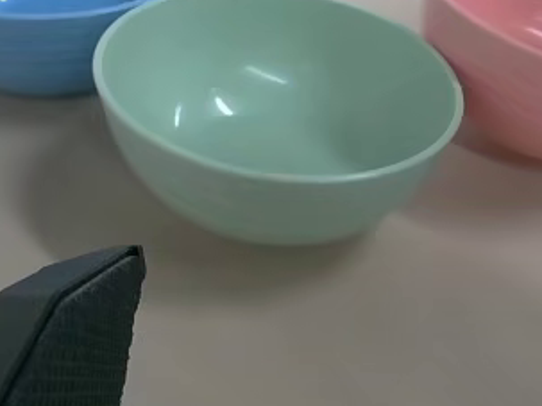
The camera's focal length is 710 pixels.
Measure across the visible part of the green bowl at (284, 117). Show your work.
Actual size ≈ 11.7 cm
Endpoints: (108, 117), (460, 117)
Size in pixels = 460 - 108 = 352 px
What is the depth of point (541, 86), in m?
0.277
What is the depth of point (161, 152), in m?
0.204
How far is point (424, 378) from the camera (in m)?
0.226
